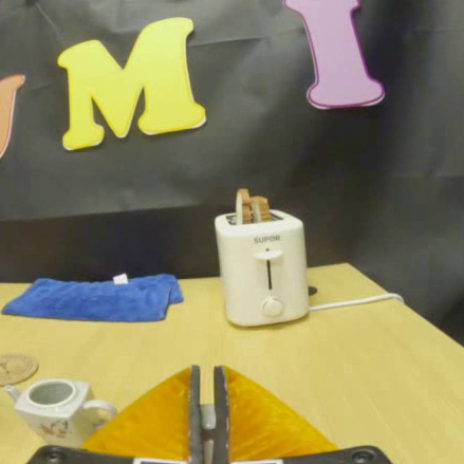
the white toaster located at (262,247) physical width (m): 0.120
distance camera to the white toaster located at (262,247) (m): 0.446
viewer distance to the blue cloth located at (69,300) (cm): 59.3
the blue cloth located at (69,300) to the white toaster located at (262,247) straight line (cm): 39.5
